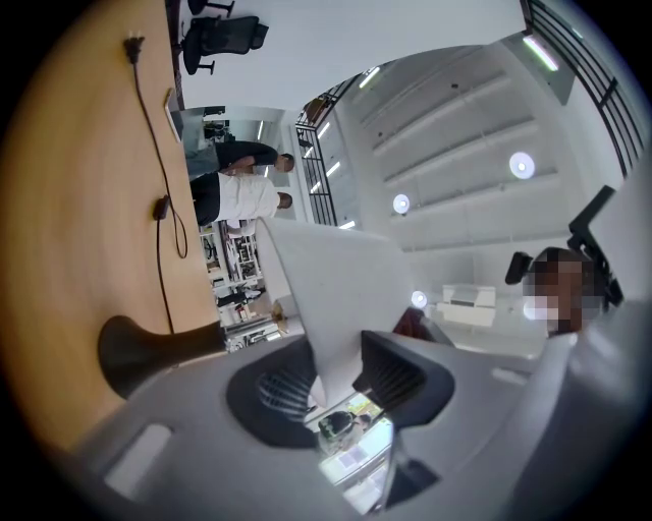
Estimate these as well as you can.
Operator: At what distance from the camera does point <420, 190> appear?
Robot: 329.6 cm
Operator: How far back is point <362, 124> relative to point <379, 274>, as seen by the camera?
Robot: 376.0 cm
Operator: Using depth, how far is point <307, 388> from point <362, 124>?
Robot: 584.1 cm
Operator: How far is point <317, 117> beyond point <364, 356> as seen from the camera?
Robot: 346.3 cm
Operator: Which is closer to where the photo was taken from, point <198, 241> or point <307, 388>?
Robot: point <307, 388>
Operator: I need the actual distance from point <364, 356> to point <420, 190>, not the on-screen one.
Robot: 422.0 cm
